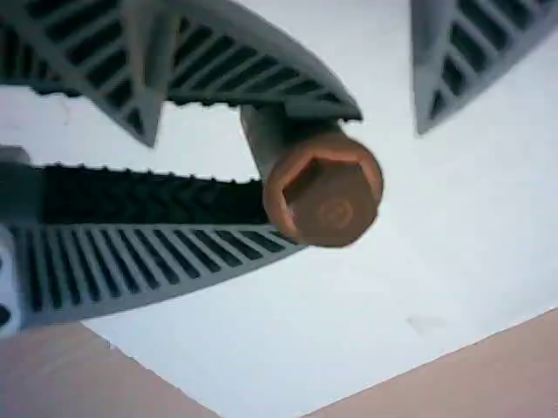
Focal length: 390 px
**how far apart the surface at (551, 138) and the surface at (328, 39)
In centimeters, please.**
Roughly 16.3 cm.

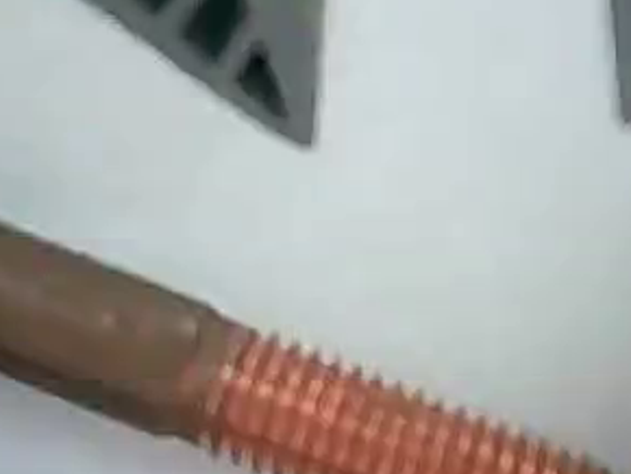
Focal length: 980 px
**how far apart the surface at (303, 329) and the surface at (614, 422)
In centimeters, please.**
Roughly 5.0 cm.

